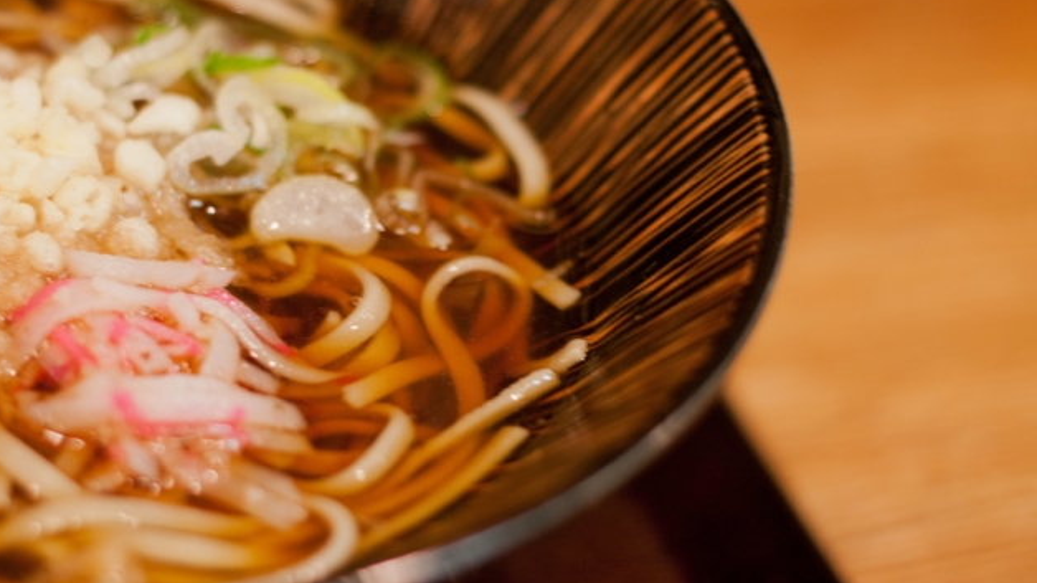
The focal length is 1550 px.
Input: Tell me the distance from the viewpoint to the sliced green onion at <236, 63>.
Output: Around 269 mm
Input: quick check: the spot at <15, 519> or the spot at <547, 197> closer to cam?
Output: The spot at <15, 519>
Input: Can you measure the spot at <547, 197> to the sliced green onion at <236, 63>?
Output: Around 59 mm
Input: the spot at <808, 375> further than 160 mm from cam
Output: Yes
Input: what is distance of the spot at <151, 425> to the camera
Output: Around 216 mm
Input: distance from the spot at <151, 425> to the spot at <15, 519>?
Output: Around 23 mm
